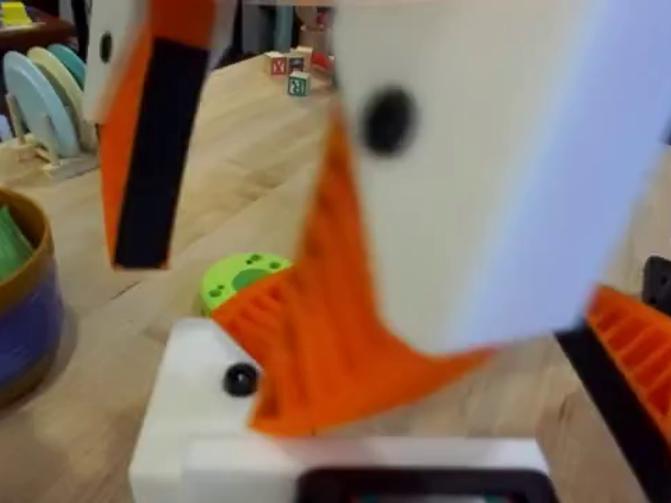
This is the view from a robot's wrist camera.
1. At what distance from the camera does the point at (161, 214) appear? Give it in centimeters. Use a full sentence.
The point at (161, 214) sits 19 centimeters from the camera.
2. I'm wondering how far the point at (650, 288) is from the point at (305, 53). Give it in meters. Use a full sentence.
The point at (305, 53) and the point at (650, 288) are 0.68 meters apart.
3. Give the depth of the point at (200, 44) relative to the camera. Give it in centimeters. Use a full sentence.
From where the picture was taken, the point at (200, 44) is about 18 centimeters away.
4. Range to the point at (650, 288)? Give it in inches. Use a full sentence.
The z-distance from the camera to the point at (650, 288) is 19 inches.
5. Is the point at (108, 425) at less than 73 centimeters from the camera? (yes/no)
Yes.
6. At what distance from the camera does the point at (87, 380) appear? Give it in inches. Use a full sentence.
In camera coordinates, the point at (87, 380) has a depth of 13 inches.
